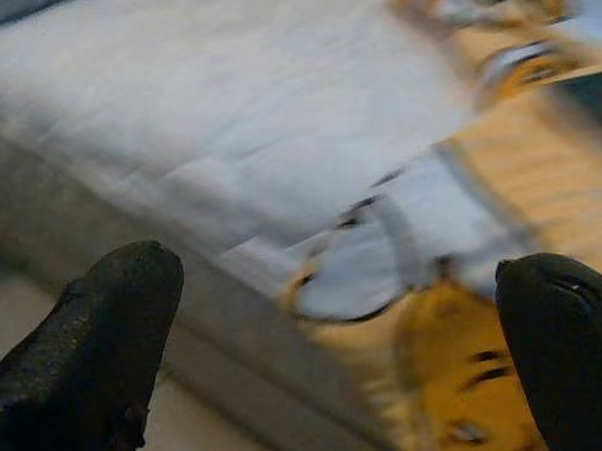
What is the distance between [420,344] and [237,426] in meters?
0.628

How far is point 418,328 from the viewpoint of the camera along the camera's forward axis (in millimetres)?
354

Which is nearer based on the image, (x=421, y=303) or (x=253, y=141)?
(x=421, y=303)

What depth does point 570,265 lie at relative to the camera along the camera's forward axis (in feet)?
0.276

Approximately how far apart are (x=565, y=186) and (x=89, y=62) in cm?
69.9

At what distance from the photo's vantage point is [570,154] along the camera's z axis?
0.343 m

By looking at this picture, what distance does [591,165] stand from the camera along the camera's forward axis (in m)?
0.329

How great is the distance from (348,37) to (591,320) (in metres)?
0.658

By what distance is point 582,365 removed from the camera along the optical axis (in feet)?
0.239

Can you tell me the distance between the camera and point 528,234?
319mm

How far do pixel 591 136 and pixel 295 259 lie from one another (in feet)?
0.823

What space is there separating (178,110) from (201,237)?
170mm

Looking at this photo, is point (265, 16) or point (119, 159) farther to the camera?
point (265, 16)

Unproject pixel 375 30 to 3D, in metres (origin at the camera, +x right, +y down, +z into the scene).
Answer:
(0.101, -0.262, 0.678)

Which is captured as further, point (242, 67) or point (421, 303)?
point (242, 67)

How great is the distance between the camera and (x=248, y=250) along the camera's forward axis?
0.501m

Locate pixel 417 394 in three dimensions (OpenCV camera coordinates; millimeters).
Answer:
(84, 121, 357)

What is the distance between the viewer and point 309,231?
0.446 m

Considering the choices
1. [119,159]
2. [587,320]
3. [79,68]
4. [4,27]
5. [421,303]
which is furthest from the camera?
[4,27]

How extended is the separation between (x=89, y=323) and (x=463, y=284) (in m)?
0.302

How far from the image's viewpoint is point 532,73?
430mm

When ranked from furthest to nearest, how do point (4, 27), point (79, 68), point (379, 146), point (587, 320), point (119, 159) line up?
point (4, 27) > point (79, 68) > point (119, 159) > point (379, 146) > point (587, 320)

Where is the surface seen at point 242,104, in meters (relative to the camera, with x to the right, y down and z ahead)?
(-0.067, -0.140, 0.583)
